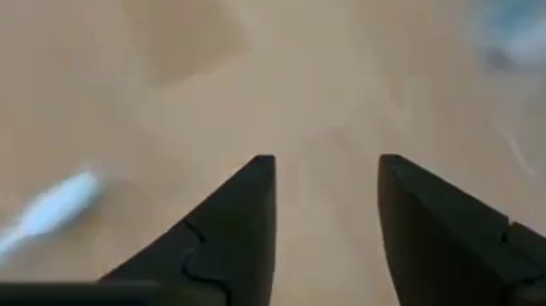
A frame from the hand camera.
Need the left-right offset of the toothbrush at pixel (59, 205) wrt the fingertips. Left 0.097 m
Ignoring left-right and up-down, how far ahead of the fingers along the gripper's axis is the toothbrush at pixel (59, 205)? 0.086 m
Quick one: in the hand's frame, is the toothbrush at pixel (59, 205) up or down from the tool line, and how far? Down 0.065 m
